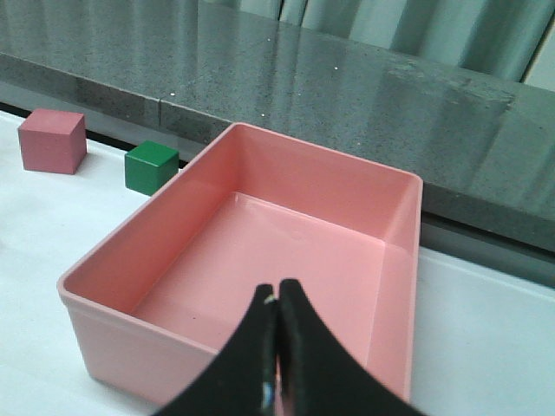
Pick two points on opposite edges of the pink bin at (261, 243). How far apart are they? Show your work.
True size ≈ 27.2 cm
Edge pixels: (75, 263), (417, 263)
Apparent size = 417 - 75 = 342 px
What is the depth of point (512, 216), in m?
0.498
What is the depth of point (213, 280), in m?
0.438
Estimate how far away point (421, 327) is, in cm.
44.5
